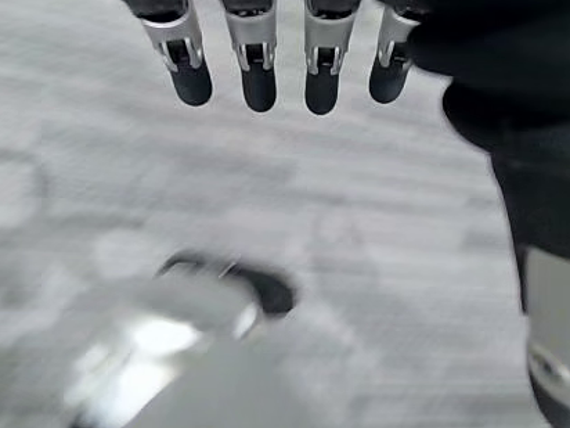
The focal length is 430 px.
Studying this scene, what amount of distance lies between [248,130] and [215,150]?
2.30 inches

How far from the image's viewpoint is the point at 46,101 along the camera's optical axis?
0.594 meters

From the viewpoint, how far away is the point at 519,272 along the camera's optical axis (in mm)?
93

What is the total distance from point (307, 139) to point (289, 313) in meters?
0.268

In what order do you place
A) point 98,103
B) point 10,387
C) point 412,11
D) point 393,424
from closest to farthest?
point 412,11
point 10,387
point 98,103
point 393,424

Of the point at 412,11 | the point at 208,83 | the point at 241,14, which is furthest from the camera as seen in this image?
the point at 208,83

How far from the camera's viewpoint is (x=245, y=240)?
63.6 cm

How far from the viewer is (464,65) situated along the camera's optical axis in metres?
0.059

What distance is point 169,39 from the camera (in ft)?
0.481

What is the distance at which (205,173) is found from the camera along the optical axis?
632mm

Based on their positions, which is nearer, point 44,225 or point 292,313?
point 44,225

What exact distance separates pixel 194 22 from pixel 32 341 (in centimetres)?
54.2

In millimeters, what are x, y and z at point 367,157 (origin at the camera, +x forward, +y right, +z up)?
(700, 136, 94)

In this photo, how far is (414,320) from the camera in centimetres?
69.3

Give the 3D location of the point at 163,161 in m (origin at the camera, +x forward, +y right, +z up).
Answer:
(0.620, -0.168, 0.074)

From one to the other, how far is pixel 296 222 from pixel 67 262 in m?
0.308

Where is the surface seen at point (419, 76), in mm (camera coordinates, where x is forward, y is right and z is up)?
(742, 238, 242)

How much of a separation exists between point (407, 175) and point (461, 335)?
0.931 ft

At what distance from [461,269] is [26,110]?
69.0 centimetres

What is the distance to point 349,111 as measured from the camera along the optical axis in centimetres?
69.9

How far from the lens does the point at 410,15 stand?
66 mm

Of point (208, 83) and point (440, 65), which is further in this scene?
point (208, 83)

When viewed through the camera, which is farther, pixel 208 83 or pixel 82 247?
pixel 82 247
